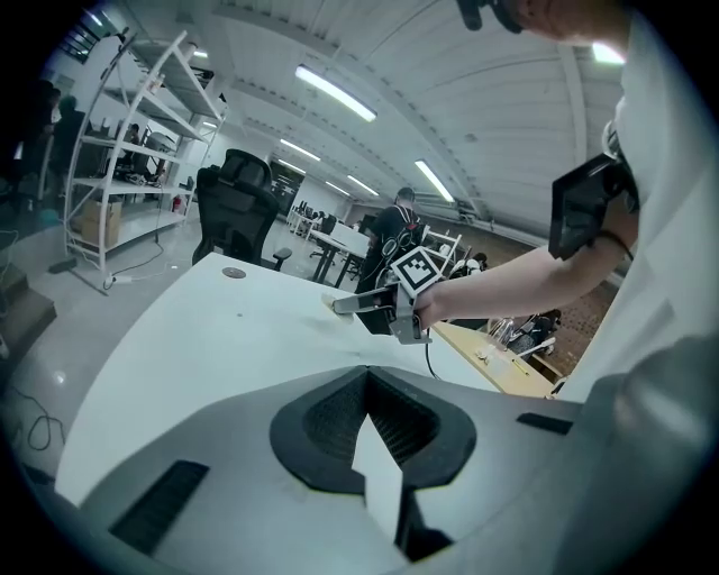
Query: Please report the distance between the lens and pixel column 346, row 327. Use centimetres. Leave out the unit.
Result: 39.3
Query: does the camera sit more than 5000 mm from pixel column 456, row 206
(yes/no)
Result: No.
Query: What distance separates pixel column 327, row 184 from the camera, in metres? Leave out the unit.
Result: 5.005
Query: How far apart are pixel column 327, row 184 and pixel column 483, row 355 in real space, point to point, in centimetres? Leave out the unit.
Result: 592.1
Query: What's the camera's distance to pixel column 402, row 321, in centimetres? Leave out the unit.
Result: 27.6
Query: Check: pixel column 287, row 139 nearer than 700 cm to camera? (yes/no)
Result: Yes.
